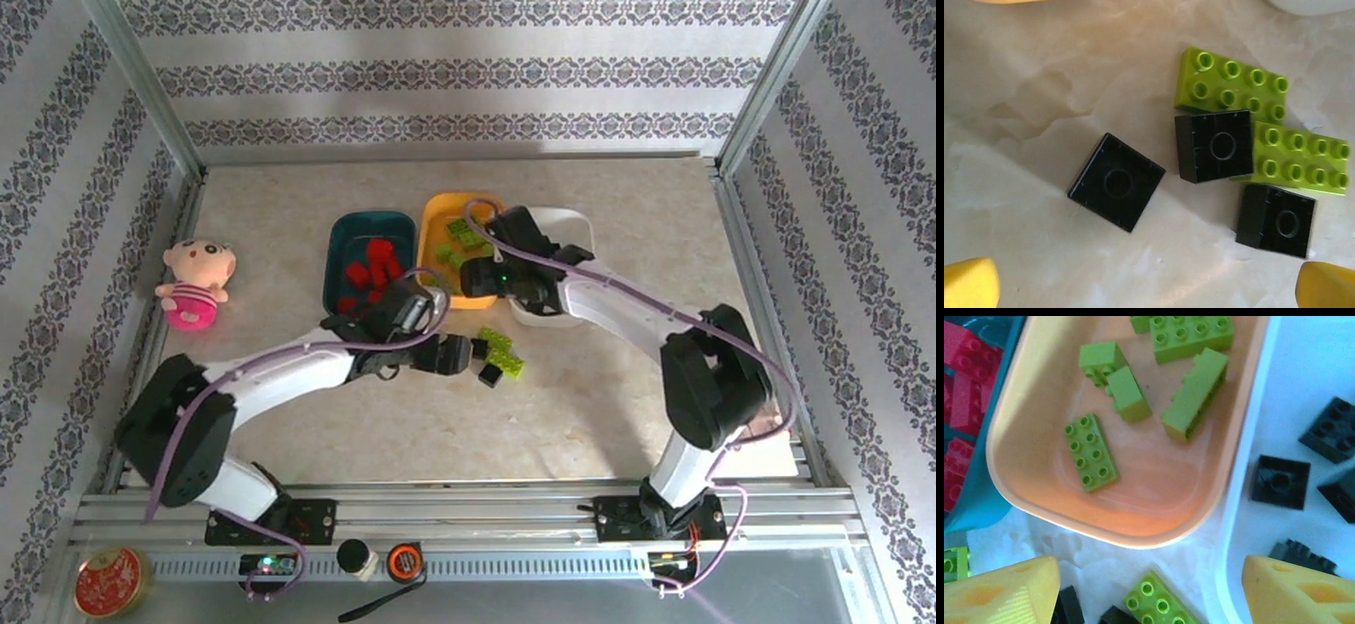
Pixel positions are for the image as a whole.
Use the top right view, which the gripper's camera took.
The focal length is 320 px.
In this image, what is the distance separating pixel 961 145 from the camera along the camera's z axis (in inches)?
5.41

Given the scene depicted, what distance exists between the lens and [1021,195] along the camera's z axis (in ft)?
0.471

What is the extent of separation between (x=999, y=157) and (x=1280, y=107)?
0.146 metres

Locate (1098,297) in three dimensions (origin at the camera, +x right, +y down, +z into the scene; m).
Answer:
(-0.024, 0.068, 0.151)

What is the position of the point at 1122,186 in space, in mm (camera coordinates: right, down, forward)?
(-11, 14, 137)

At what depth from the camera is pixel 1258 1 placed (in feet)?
0.638

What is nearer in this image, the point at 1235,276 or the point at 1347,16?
the point at 1235,276

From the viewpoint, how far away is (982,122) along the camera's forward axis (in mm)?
141

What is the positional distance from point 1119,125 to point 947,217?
0.087 meters

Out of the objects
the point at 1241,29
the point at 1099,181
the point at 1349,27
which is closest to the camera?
the point at 1099,181

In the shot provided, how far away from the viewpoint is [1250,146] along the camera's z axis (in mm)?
155

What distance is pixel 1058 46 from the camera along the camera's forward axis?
154 mm

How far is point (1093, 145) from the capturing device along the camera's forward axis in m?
0.156

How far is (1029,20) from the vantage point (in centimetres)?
15.1

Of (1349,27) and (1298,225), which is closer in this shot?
(1298,225)

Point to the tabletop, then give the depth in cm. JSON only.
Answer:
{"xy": [997, 207], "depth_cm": 14.0}

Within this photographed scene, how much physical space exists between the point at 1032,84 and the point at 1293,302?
18.7 cm
